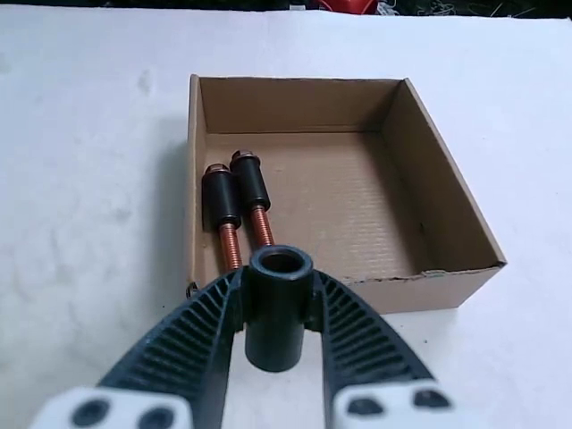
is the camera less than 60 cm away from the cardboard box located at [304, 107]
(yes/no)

Yes.

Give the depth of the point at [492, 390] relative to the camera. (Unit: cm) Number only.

21.0

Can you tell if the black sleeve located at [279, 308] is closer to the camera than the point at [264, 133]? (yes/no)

Yes.

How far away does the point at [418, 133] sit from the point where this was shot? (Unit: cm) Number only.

26.8

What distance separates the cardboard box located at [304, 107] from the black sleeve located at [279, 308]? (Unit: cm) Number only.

19.1

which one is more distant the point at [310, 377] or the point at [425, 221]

point at [425, 221]

